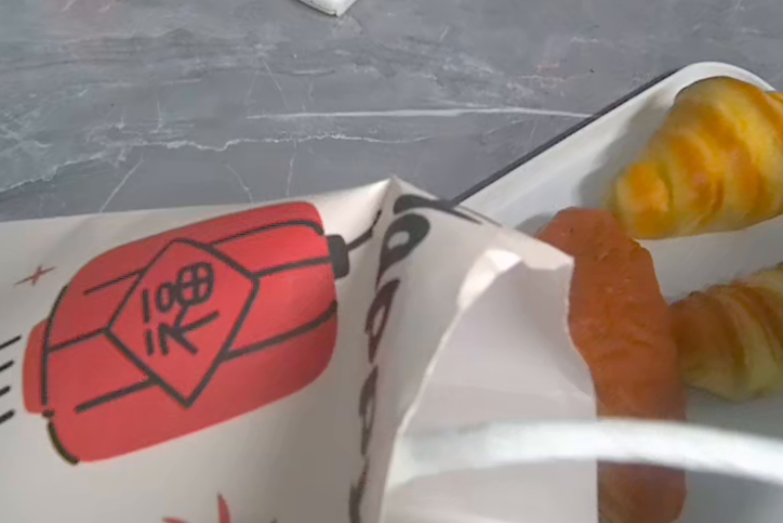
Which way, left or right, should the brown bun be dragged across the image to reach the horn roll? right
relative to the croissant, is the horn roll down or up in the photo down
In the image, to move the croissant to the brown bun, is the direction down or up? down
width of the croissant less than 5.2 centimetres? no
